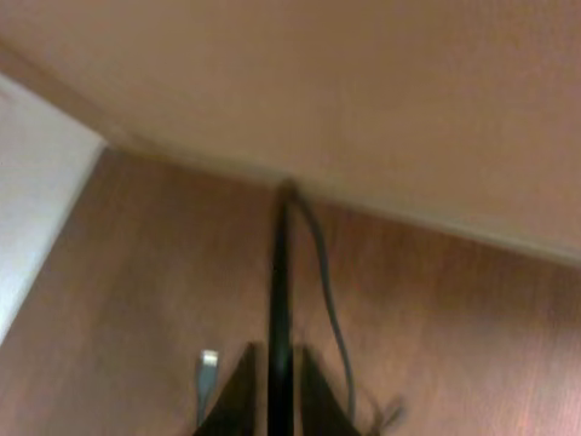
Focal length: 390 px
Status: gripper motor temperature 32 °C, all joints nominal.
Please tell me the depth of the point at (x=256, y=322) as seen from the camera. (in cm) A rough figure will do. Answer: Around 42 centimeters
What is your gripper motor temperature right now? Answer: 32 °C
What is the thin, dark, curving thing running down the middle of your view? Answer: It looks like a cable.
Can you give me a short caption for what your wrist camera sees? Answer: Blurry view of cables on a brown wooden surface
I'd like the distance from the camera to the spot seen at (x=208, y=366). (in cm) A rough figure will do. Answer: Around 42 centimeters
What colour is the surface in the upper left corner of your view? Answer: It is white.
